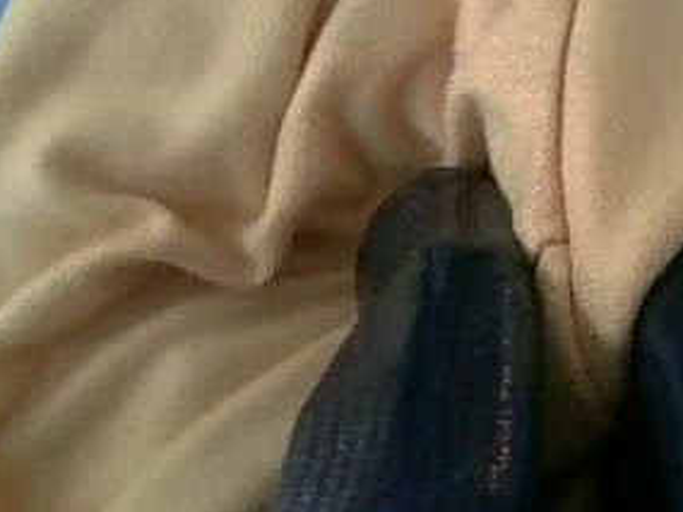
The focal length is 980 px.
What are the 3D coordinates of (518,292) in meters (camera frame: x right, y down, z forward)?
(0.012, 0.002, 0.065)

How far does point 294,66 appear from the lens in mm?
102

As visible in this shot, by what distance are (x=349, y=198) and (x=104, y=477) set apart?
36 millimetres

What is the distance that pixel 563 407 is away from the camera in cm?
7.1

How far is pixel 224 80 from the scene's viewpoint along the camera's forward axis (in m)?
0.104

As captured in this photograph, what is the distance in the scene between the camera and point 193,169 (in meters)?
0.106

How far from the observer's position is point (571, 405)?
0.233 feet

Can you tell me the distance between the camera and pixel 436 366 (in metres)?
0.063

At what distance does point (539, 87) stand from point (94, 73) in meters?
0.054

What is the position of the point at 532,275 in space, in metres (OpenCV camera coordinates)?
(0.014, 0.001, 0.071)

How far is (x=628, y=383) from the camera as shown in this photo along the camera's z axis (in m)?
0.068

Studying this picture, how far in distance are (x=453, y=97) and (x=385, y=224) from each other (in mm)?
14

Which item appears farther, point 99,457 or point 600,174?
point 99,457

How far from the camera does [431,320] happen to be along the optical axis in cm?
6.4

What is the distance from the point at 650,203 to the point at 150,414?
58 mm

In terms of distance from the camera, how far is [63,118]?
10.9 centimetres

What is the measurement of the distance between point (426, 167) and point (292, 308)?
21 millimetres

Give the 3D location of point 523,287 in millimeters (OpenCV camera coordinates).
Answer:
(12, 2, 66)
